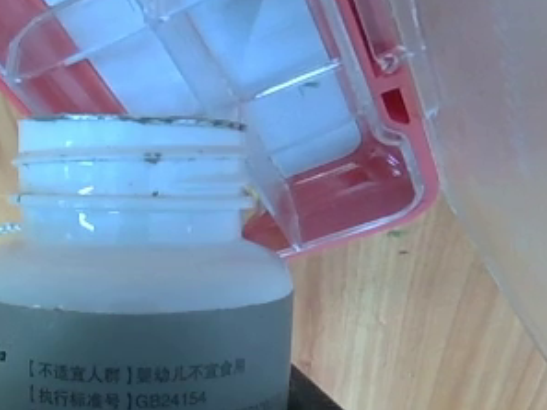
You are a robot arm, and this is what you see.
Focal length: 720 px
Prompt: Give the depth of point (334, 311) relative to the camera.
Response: The camera is 22.4 centimeters from point (334, 311).

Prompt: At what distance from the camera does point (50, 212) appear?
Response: It's about 9.6 centimeters away.

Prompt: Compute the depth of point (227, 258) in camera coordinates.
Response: Close to 9.8 centimeters.

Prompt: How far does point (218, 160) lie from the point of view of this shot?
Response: I'd estimate 9.9 centimeters.

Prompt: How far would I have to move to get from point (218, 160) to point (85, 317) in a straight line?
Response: About 2.8 centimeters apart.

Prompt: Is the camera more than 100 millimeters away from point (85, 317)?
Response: No.

